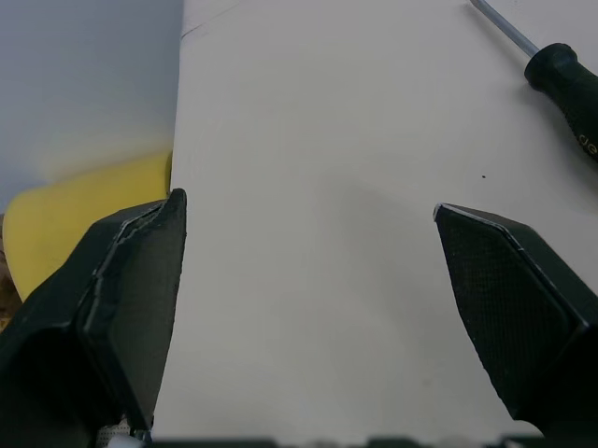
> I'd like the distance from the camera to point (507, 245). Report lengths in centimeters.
Approx. 6.8 centimeters.
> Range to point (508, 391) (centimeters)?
Approx. 6.9 centimeters.
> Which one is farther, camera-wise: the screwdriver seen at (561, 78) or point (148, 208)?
The screwdriver seen at (561, 78).
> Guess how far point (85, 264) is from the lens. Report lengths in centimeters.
Approx. 5.9 centimeters.
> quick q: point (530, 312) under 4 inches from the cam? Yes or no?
Yes.
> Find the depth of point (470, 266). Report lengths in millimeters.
Approx. 82 millimeters.
